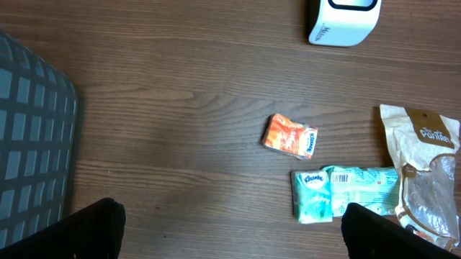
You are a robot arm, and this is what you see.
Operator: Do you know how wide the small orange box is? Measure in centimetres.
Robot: 5
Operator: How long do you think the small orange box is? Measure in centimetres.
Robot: 7
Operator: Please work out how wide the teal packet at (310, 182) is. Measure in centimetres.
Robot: 6
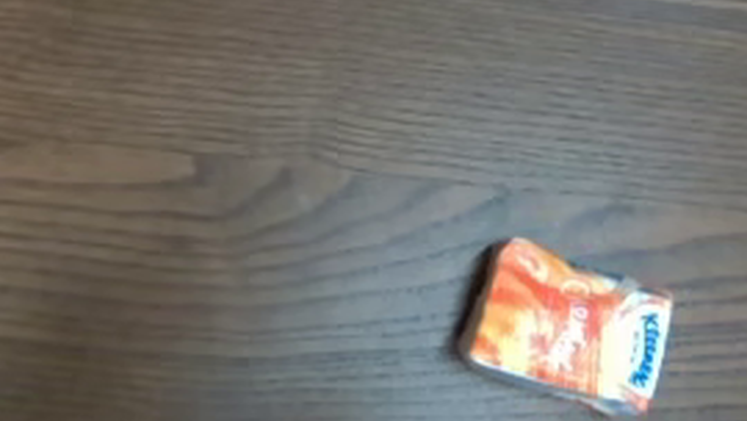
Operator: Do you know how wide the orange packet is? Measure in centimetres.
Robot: 5
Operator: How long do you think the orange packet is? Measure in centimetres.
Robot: 7
